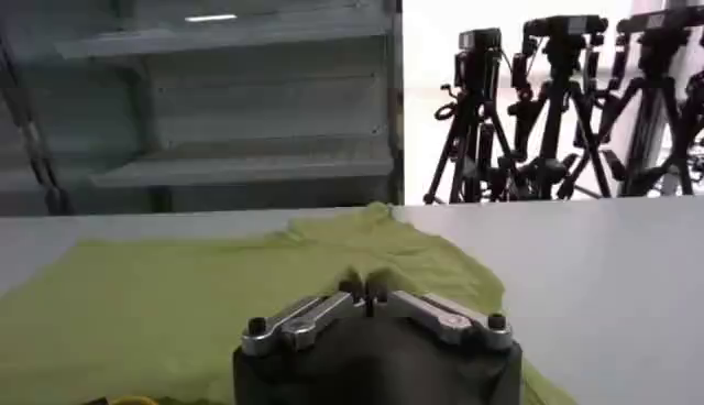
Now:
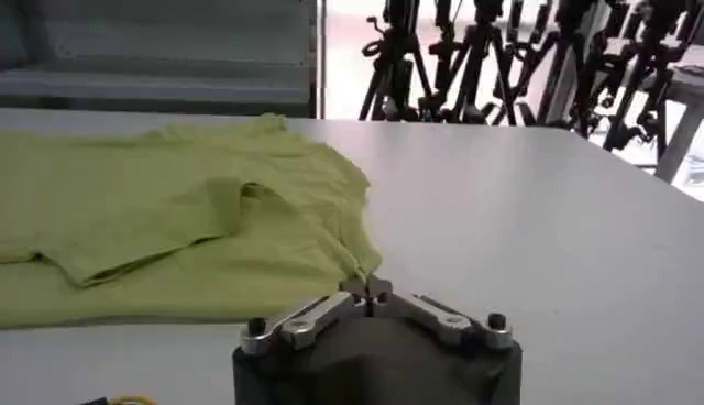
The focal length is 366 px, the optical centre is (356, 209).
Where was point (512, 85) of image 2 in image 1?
[594, 134]
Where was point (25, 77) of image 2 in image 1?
[142, 170]
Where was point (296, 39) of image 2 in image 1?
[369, 110]
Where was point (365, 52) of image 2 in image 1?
[438, 116]
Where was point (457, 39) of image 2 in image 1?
[534, 97]
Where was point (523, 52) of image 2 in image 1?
[602, 100]
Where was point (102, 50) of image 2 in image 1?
[198, 136]
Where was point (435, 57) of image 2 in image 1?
[513, 118]
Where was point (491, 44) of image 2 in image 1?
[570, 98]
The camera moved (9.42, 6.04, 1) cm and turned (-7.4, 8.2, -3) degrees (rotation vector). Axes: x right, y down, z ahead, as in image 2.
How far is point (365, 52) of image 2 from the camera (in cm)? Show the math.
Same point in image 1: (438, 116)
Lens distortion: small
With the camera's turn undone = (438, 116) rotated by (7.4, -8.2, 3) degrees = (393, 70)
Disparity in x = 393 − 365 = 28 px
Pixels from centre = 393 − 356 = 37 px
Depth = (focal length × move right − pixels from centre × move ahead) / disparity = (366 × 9.42 − 37 × 1) / 28 = (3447.72 − 37) / 28 = 3410.72 / 28 = 121.8 cm
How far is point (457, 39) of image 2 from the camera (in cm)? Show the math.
Same point in image 1: (534, 97)
Lens distortion: small
With the camera's turn undone = (534, 97) rotated by (7.4, -8.2, 3) degrees = (486, 59)
Disparity in x = 486 − 457 = 29 px
Pixels from centre = 486 − 356 = 130 px
Depth = (focal length × move right − pixels from centre × move ahead) / disparity = (366 × 9.42 − 130 × 1) / 29 = (3447.72 − 130) / 29 = 3317.72 / 29 = 114.4 cm
